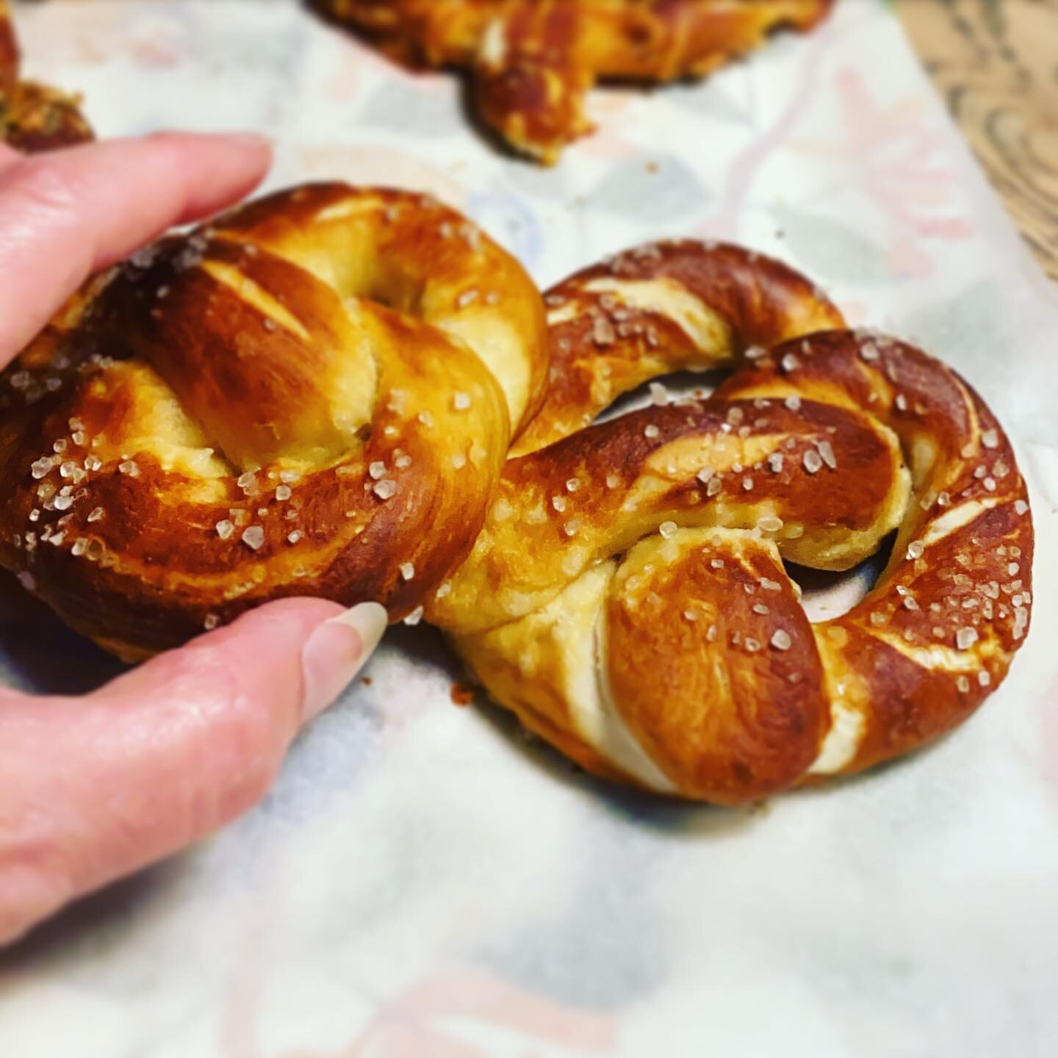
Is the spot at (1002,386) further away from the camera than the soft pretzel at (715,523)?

yes

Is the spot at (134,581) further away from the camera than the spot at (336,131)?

no

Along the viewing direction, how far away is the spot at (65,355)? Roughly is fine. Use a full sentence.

The spot at (65,355) lies at roughly 285 mm from the camera.

